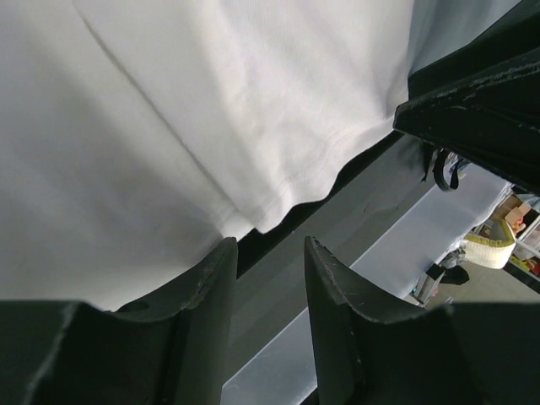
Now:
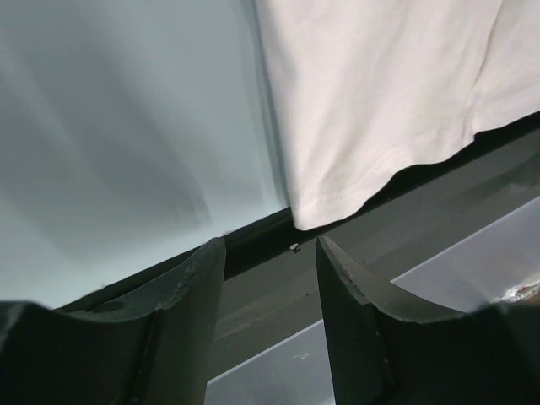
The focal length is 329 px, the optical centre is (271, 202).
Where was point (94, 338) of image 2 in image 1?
on the gripper
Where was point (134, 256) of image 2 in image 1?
out of view
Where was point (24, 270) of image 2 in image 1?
out of view
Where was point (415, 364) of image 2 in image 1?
on the gripper
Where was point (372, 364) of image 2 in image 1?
on the gripper
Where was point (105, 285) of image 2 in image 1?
out of view
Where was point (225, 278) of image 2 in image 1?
moved
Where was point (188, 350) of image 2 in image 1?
on the gripper
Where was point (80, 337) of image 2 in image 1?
on the gripper
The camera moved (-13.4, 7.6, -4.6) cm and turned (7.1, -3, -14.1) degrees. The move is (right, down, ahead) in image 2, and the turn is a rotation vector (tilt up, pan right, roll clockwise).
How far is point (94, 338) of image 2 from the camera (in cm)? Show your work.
In image 1: it moves with the camera, so can't triangulate
Depth by eye ≈ 4.7 cm
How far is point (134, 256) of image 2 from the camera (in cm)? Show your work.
In image 1: out of view, so can't triangulate
Depth by eye ≈ 15.3 cm
